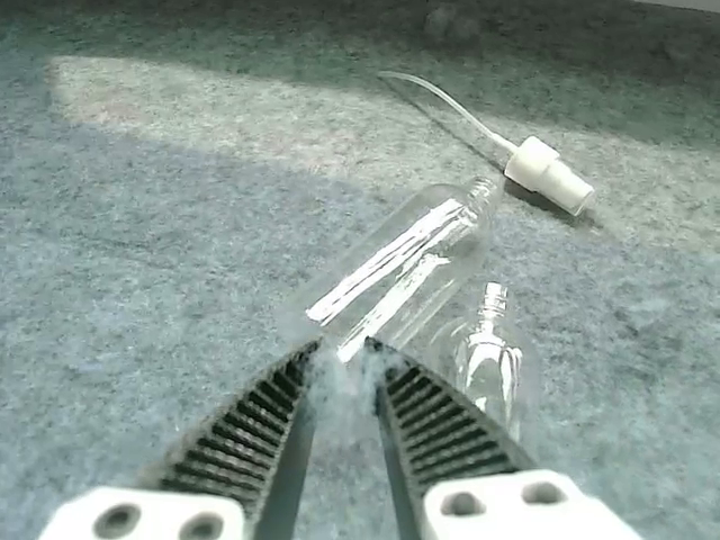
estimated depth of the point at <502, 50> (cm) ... 33
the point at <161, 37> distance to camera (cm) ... 32
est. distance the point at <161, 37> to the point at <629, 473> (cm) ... 34
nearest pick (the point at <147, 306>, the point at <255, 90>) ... point at <147, 306>
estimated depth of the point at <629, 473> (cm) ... 18
